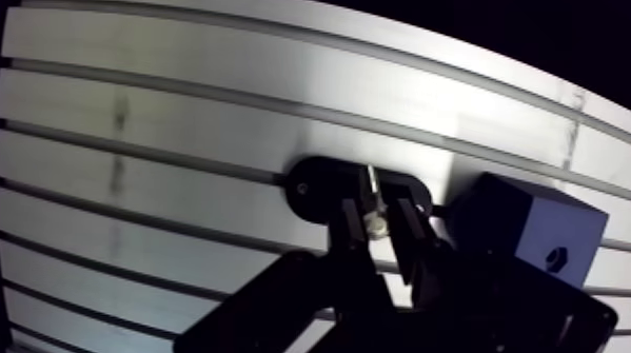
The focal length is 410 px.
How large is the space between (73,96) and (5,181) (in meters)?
0.108

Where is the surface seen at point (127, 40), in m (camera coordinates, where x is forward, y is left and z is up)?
(0.249, 0.130, 0.095)

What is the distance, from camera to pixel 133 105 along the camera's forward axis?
0.260m

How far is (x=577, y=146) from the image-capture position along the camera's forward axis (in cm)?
28.4

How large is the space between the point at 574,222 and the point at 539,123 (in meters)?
0.090

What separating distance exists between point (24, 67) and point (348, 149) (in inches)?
10.31

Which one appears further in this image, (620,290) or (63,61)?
(620,290)

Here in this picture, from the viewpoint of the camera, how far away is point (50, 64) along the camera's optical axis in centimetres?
25.2

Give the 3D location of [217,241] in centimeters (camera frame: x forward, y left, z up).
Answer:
(28.7, 7.1, -4.8)

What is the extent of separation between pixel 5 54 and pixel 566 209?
0.423 m

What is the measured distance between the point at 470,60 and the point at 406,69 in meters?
0.050

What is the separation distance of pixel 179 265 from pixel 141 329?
7.8cm

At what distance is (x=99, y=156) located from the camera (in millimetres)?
266

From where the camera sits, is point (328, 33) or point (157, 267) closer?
point (328, 33)

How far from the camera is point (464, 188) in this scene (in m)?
0.287

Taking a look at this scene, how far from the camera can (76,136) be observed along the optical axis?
266 millimetres

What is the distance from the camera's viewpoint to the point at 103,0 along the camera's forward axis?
9.55 inches

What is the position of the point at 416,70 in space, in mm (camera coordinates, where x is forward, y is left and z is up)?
(265, -69, 73)

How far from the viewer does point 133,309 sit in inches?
11.64

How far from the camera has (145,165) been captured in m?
0.270
